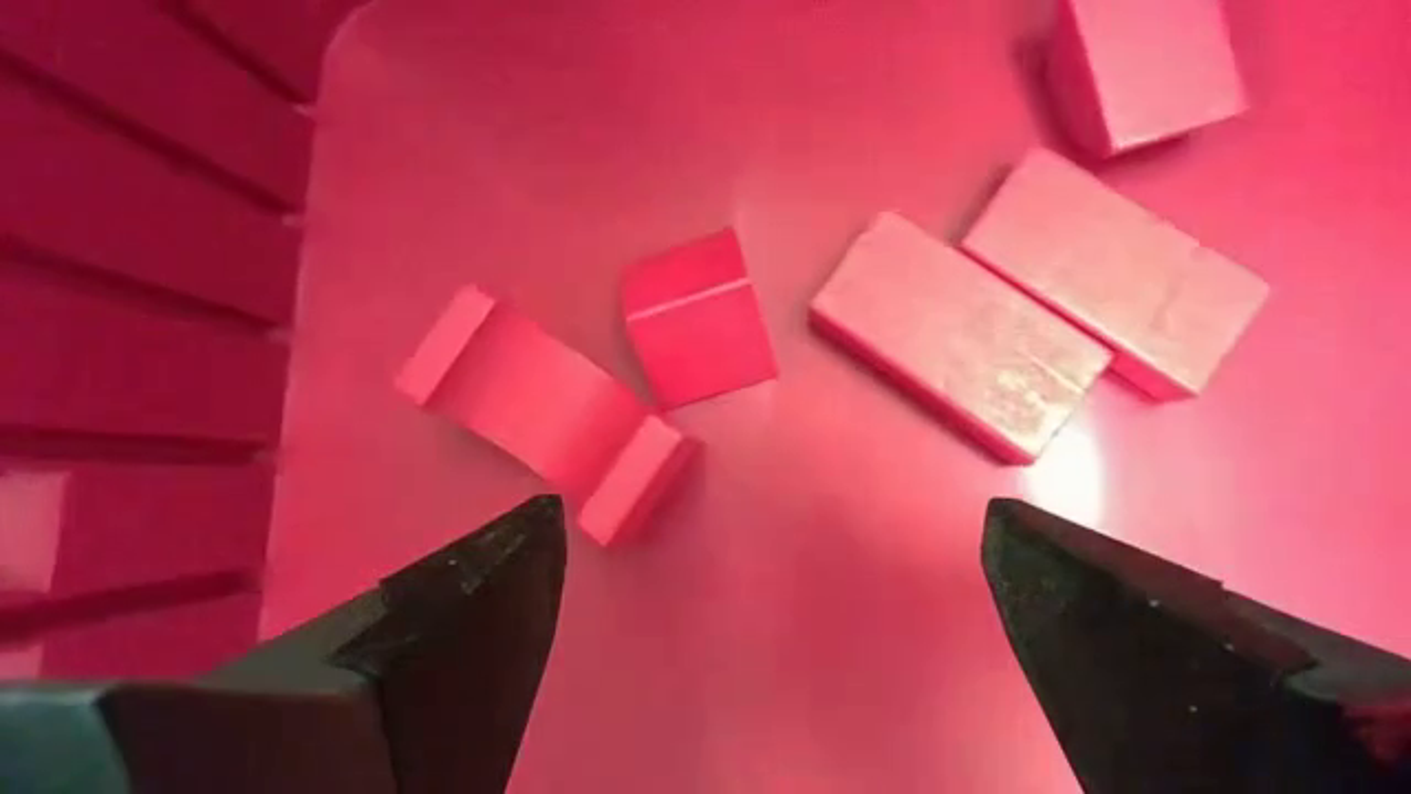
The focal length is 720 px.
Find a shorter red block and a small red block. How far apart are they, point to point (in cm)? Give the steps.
Shorter red block: at (697, 331), depth ≈ 16.8 cm
Small red block: at (1143, 69), depth ≈ 16.0 cm
Offset across the image ≈ 11.7 cm
Depth offset = 16.8 − 16.0 = 0.8 cm
Total distance = √(offset across the image² + depth offset²) = √(11.7² + 0.8²) = 11.7 cm
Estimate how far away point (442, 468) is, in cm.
18.9
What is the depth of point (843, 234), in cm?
18.4
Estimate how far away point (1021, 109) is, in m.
0.181
